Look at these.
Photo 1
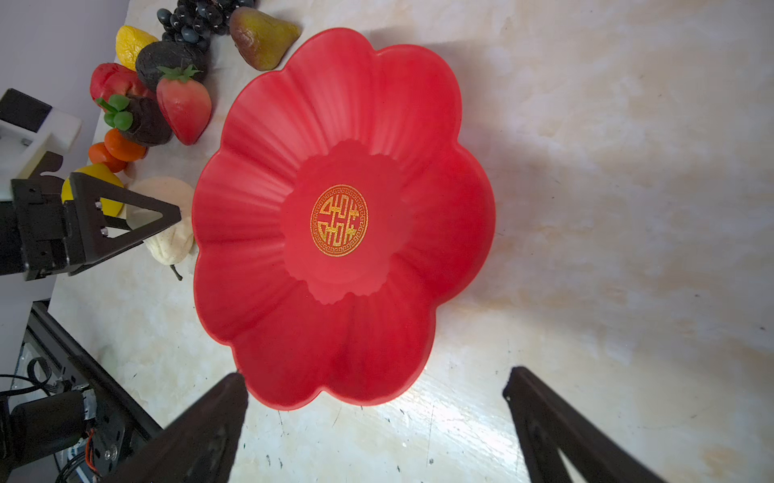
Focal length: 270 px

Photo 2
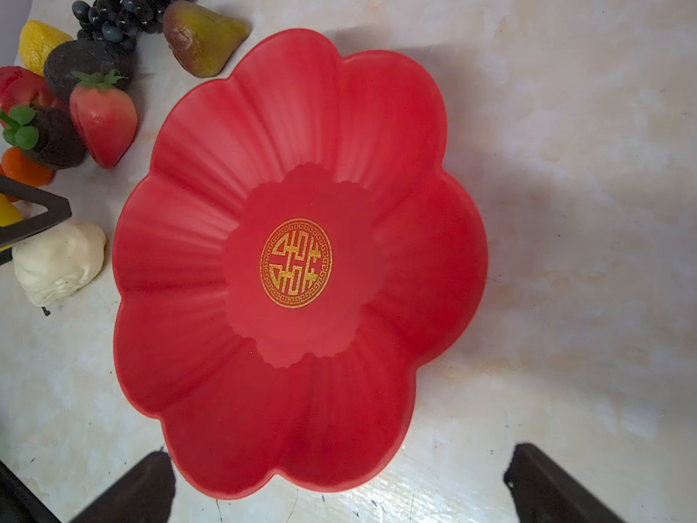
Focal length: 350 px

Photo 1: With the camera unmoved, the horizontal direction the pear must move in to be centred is right.
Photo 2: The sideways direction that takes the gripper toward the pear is left.
